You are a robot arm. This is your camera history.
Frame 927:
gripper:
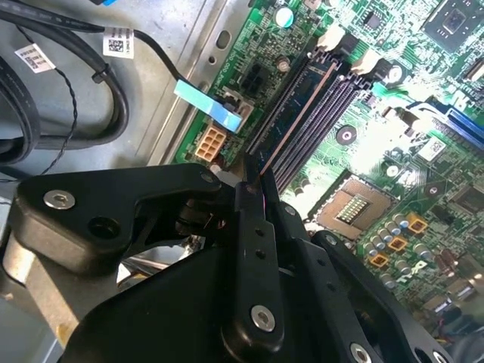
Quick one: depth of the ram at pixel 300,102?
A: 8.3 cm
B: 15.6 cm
B
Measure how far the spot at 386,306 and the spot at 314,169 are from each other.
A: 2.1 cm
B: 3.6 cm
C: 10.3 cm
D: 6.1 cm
C
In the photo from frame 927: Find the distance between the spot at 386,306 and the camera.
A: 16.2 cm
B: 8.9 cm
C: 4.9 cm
B
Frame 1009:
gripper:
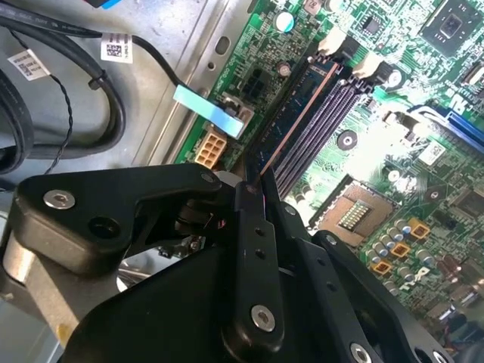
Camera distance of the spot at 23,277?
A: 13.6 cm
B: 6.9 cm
B
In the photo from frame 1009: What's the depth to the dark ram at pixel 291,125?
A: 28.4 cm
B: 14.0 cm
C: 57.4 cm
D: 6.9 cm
B
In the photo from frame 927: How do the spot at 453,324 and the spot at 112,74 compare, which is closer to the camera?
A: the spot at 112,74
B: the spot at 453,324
A
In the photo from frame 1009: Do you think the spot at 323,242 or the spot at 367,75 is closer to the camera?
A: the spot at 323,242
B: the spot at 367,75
A
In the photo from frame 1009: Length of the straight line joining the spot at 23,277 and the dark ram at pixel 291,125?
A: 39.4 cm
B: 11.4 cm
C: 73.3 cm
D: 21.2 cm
B
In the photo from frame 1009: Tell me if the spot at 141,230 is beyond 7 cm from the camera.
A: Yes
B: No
A
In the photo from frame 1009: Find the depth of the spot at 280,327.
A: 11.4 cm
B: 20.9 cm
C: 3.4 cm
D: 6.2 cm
D
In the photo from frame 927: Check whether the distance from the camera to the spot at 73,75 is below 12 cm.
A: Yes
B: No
B
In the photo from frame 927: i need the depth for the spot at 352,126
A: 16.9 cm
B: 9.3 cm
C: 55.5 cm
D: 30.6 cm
A
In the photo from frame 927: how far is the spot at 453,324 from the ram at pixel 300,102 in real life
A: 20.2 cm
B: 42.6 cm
A
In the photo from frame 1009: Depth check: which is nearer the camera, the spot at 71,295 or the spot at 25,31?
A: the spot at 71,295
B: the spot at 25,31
A
